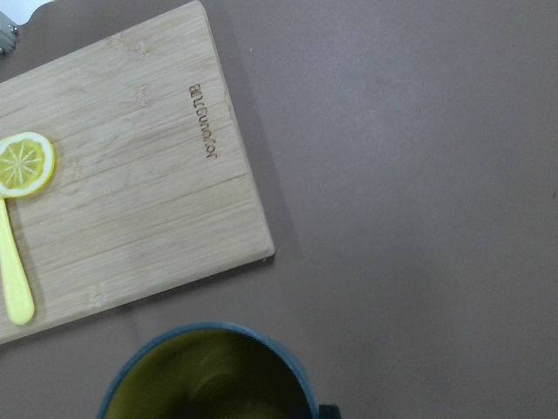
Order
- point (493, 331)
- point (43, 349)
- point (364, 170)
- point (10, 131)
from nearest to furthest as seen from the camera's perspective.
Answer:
point (493, 331)
point (364, 170)
point (43, 349)
point (10, 131)

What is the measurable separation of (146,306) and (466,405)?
23.8cm

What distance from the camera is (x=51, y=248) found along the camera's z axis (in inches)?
12.93

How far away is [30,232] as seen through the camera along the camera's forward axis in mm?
336

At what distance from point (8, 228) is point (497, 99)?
40.1 cm

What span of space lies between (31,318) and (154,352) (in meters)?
0.181

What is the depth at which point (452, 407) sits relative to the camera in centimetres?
25.9

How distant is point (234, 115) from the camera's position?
0.329 m

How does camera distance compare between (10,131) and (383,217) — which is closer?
(383,217)

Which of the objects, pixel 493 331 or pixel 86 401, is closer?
pixel 493 331

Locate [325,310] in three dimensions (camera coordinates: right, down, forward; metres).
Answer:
(0.033, 0.073, 0.290)

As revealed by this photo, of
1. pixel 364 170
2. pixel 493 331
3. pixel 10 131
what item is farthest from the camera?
pixel 10 131

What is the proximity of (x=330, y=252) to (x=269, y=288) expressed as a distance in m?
0.052

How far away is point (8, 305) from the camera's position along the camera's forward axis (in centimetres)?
31.6

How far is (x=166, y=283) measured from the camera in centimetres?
30.3

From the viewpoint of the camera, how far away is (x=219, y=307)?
0.306 meters

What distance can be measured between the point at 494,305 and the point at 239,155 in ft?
0.685

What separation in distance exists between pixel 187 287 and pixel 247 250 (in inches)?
2.41

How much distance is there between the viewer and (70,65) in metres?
0.371

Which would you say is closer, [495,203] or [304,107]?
[495,203]

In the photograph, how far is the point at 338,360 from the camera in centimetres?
28.0

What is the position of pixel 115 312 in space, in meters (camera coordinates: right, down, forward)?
(-0.132, 0.084, 0.323)

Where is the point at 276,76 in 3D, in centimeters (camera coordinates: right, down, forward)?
(-0.3, -11.1, 34.1)
